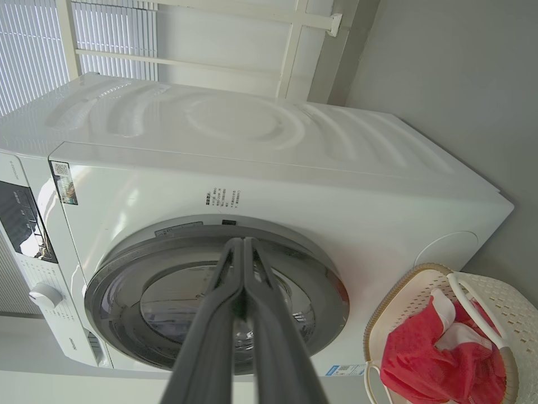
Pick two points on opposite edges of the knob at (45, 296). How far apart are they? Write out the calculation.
Real size ~ 5.7 cm
Edge pixels: (34, 286), (56, 306)
Size in pixels = sqrt((56 - 34)**2 + (306 - 286)**2) = 30 px
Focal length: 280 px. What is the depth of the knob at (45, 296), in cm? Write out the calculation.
Distance from the camera = focal length * real size / size in pixels = 280 * 5.7 / 30 = 53.2 cm
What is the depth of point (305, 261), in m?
0.41
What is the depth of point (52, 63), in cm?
113.3
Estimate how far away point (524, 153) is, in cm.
41.8
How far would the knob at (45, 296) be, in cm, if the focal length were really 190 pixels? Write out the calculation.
Distance from the camera = focal length * real size / size in pixels = 190 * 5.7 / 30 = 36.1 cm
